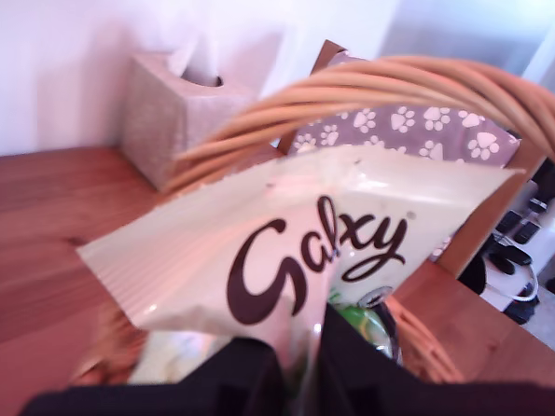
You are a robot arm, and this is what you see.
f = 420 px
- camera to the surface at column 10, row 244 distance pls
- Close to 36.1 centimeters.
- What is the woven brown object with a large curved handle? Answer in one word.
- Basket
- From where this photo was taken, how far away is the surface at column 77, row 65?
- Its depth is about 45.9 centimeters.
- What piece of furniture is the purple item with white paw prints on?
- The purple item with white paw prints is on a wooden chair.
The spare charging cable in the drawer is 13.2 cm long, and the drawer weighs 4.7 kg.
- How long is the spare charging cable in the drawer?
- 13.2 cm
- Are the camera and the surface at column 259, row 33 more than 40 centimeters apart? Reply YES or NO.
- YES
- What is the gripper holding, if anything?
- The gripper is holding a cream-coloured Galaxy packet.
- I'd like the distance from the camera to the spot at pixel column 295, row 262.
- Around 8.9 centimeters.
